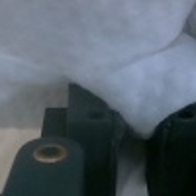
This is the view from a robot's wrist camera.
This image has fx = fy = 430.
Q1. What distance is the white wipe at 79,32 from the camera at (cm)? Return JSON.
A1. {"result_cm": 8.8}

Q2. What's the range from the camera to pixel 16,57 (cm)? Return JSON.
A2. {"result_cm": 9.7}

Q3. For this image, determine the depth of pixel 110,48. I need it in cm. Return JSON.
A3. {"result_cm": 8.9}

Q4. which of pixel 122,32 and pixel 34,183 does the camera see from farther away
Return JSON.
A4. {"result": "pixel 122,32"}

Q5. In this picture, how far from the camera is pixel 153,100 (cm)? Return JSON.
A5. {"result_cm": 8.5}

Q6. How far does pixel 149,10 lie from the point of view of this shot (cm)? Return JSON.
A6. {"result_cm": 8.6}

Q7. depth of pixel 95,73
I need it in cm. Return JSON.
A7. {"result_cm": 9.1}

